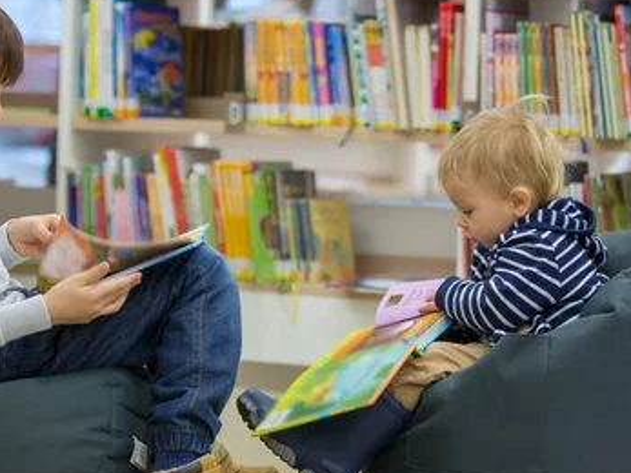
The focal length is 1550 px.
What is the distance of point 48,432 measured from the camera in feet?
7.50

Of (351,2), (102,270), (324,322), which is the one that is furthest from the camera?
(351,2)

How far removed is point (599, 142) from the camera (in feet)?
13.0

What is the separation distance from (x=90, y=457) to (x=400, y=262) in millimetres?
2239

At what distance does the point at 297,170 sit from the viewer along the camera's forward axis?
170 inches

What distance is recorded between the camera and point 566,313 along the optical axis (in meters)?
2.50

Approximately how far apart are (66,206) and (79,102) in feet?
0.99

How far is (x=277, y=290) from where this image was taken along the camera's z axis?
4.24 meters

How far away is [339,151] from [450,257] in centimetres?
489

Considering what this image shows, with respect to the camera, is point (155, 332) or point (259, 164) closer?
point (155, 332)

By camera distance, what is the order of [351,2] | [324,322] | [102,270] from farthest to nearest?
1. [351,2]
2. [324,322]
3. [102,270]

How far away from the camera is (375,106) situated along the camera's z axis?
4.14 metres

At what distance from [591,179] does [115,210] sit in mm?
1343

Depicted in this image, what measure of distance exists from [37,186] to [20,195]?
95mm

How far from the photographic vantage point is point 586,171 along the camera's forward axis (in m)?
4.04

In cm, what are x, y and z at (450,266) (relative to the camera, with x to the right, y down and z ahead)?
(39, 9, 445)

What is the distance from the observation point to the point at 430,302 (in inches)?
103

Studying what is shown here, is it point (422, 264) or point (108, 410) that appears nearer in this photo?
point (108, 410)

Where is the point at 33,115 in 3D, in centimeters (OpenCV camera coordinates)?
(-82, -35, 451)

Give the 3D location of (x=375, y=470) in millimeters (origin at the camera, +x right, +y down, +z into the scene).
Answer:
(97, 377, 2495)

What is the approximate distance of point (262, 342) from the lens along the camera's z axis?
13.9ft

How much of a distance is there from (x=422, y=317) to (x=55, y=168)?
2.57 meters

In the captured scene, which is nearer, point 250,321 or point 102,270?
point 102,270
